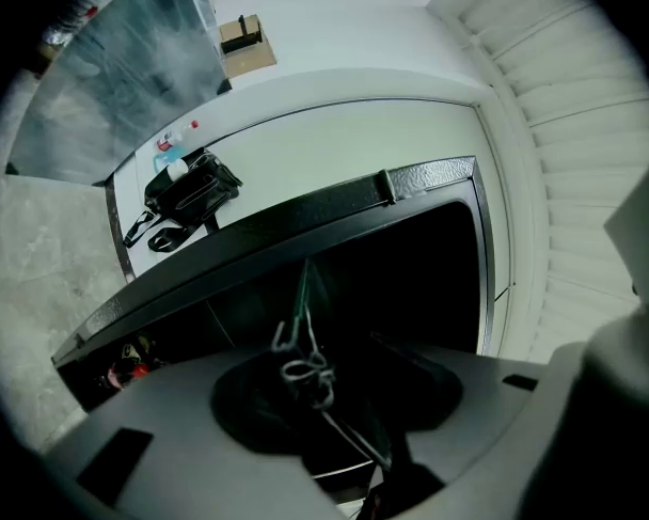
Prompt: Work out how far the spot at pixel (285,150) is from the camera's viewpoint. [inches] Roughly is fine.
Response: About 26 inches

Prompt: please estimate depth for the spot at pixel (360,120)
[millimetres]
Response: About 680 millimetres

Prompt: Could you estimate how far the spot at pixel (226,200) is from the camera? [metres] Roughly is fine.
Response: About 0.59 metres

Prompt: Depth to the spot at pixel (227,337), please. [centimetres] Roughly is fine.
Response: About 37 centimetres

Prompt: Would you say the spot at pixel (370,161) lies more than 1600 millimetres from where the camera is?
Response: No

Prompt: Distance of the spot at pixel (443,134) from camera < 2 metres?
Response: Yes

